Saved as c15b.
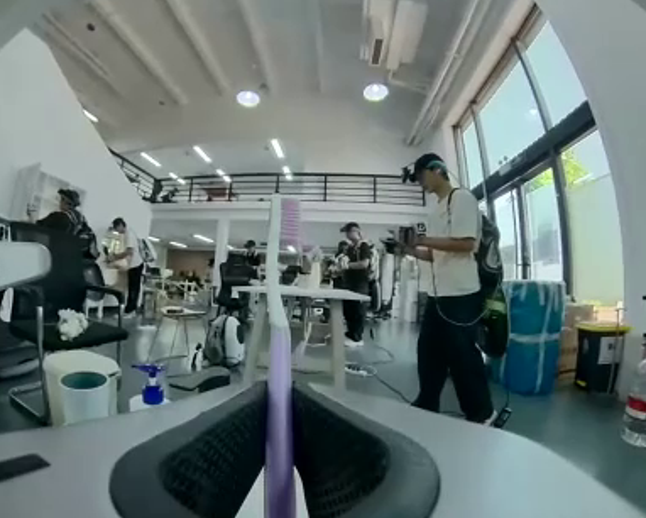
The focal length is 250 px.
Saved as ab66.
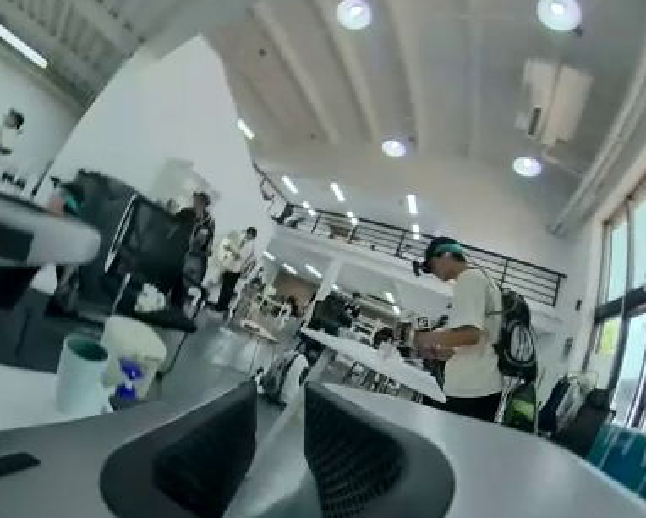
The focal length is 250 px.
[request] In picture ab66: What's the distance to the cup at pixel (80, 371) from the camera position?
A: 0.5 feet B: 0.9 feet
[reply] B
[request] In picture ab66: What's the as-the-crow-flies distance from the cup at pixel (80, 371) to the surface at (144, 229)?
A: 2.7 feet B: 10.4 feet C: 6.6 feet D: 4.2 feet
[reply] D
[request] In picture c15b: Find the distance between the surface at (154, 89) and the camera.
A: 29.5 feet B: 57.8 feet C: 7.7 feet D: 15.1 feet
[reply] D
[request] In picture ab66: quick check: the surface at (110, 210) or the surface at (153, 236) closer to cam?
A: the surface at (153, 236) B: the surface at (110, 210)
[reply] A
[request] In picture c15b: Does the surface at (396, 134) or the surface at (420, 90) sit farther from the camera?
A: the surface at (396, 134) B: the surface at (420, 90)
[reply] A
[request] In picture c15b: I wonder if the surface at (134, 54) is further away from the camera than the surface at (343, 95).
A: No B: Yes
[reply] A
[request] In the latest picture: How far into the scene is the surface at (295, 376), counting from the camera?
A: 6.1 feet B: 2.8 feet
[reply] A
